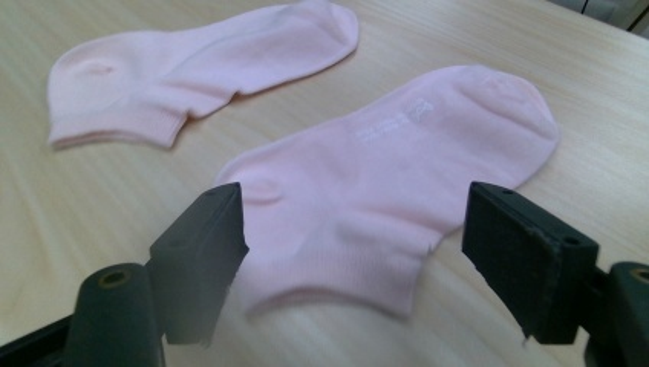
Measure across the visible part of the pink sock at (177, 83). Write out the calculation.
Physical size ≈ 17.0 cm
Opposite edges: (51, 107), (349, 52)
Size in pixels = √((349 - 51)² + (107 - 52)²) = 303 px
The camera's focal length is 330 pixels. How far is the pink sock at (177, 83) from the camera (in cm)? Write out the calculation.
Distance from the camera = focal length × physical size / size in pixels = 330 × 17.0 / 303 = 18.5 cm
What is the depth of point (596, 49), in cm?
21.4
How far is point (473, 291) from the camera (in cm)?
13.3
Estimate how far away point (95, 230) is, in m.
0.15
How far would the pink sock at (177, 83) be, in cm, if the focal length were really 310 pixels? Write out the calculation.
Distance from the camera = focal length × physical size / size in pixels = 310 × 17.0 / 303 = 17.4 cm
